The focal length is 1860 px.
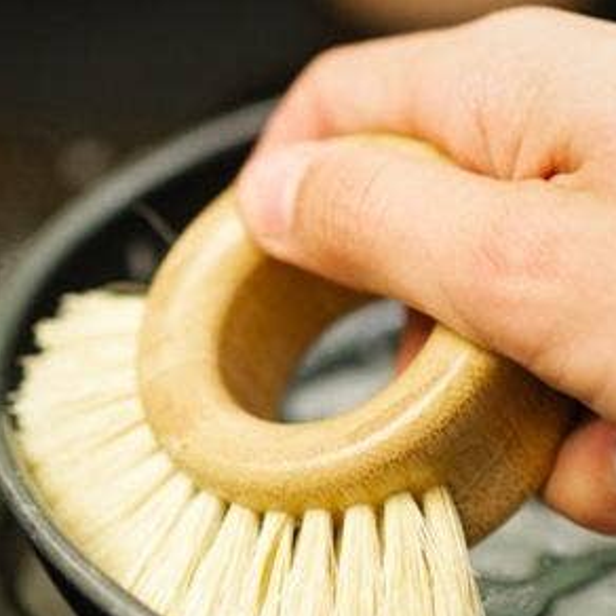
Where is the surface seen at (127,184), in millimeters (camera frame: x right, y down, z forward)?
(-57, -39, 589)

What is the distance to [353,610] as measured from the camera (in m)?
0.40

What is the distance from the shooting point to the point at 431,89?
1.51ft

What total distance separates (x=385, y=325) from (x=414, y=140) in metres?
0.16

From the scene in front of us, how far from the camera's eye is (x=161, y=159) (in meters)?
0.60

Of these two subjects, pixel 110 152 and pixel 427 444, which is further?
pixel 110 152

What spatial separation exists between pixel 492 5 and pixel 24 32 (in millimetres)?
232

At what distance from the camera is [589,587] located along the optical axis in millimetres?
498

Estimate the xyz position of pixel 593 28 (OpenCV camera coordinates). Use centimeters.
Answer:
(7, -7, 43)

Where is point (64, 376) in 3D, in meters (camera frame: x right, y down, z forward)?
(-0.06, 0.02, 0.48)

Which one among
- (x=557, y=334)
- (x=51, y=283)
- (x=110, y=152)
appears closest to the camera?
(x=557, y=334)

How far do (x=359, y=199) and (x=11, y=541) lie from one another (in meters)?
0.18

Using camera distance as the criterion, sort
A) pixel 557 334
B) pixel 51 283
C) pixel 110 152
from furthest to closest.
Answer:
1. pixel 110 152
2. pixel 51 283
3. pixel 557 334

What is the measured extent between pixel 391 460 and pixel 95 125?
1.47 feet

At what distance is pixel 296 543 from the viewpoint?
1.41 feet

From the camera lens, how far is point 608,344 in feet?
1.30

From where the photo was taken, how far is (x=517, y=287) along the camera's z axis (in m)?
0.41

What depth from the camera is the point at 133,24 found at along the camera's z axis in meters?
0.93

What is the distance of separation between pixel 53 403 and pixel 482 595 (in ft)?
0.39

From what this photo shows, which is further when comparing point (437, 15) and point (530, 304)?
point (437, 15)

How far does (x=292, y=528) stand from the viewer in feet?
1.41

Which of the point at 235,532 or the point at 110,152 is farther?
the point at 110,152

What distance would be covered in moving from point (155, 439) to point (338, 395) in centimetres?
15
